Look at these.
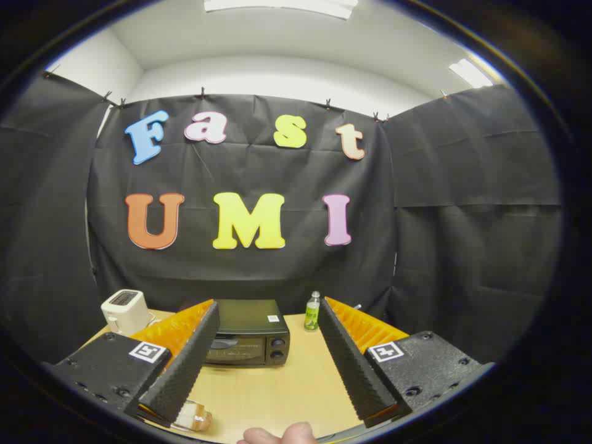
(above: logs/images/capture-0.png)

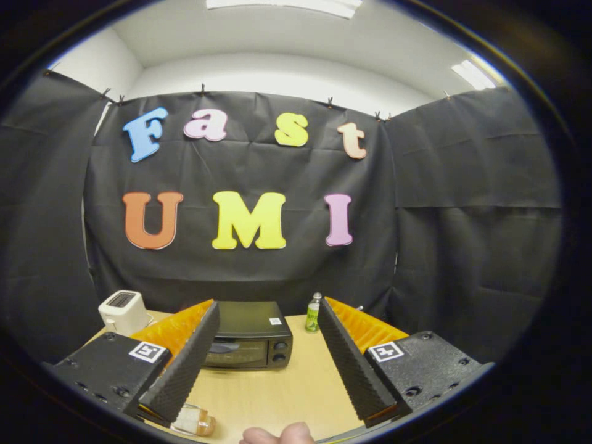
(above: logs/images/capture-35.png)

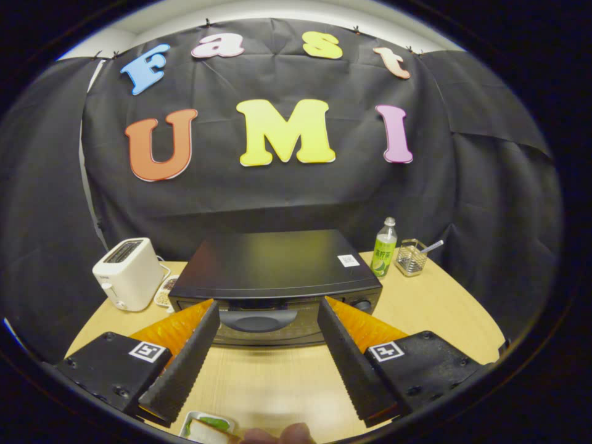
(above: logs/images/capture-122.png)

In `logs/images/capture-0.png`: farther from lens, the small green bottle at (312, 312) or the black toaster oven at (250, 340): the small green bottle
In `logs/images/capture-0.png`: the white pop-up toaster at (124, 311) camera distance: 15.5 inches
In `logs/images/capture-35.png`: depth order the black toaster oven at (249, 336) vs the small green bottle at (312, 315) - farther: the small green bottle
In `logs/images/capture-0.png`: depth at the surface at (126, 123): 27.0 inches
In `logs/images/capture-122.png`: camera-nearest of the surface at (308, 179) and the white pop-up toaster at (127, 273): the white pop-up toaster at (127, 273)
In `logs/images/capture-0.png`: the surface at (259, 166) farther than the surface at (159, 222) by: 6.9 inches
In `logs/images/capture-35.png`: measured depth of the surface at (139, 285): 27.0 inches
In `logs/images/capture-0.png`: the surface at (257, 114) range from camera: 37.6 inches
